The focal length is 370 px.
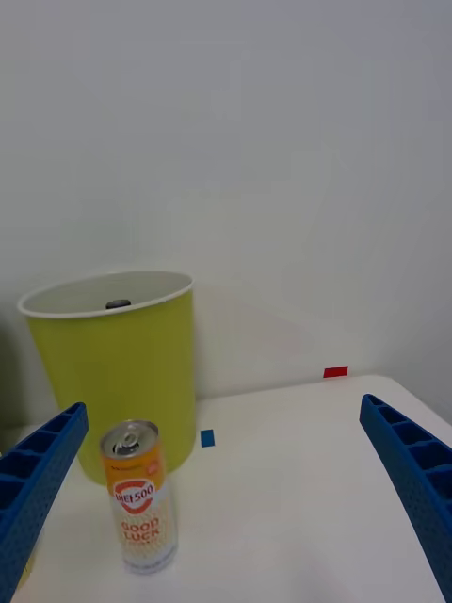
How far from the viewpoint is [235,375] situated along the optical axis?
0.621 metres

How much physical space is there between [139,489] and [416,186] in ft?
1.832

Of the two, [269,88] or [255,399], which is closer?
[269,88]

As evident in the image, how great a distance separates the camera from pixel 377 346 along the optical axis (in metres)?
0.649

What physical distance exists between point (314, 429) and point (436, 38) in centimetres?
56.2

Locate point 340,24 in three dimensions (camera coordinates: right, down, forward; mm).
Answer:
(150, -360, 474)

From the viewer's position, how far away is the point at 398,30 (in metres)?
0.487

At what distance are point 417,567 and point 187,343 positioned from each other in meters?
0.310

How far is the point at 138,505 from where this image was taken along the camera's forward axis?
310mm

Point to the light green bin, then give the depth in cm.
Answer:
[112, 376], 38.6 cm

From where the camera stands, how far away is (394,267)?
0.604m

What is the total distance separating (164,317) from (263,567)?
0.832 ft

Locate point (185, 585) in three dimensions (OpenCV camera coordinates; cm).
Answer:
(-3.5, 25.2, 32.5)

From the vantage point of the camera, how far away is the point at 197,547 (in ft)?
1.178

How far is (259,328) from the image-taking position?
0.599 meters

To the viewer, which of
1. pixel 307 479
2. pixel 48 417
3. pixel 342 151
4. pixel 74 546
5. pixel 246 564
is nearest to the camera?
pixel 246 564

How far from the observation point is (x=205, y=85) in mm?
471

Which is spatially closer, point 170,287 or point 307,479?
point 307,479
